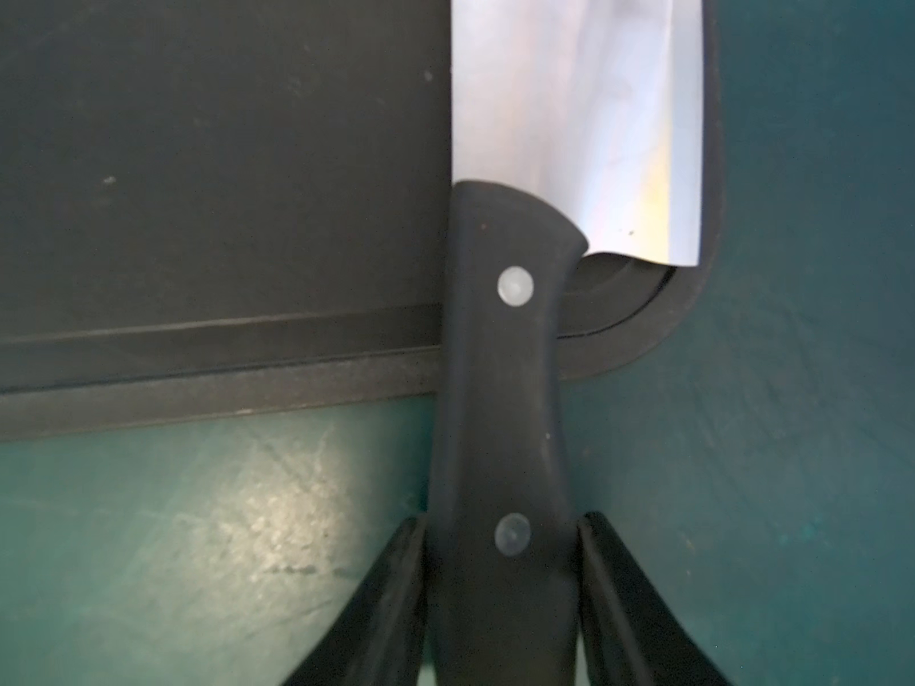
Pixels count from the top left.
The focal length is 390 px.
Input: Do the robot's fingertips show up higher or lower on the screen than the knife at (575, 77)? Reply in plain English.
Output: In the picture, the robot's fingertips appear lower than the knife at (575, 77).
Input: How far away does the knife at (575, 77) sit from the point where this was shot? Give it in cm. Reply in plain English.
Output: Looks like 9.7 centimetres.
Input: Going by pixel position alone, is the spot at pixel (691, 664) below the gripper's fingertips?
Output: Yes.
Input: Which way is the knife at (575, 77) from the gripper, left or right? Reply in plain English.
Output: Confirmed: right.
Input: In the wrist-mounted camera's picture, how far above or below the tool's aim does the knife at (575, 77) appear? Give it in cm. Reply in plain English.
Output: 9.8 centimetres up.
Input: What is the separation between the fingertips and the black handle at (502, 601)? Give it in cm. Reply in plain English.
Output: 1.8 centimetres.
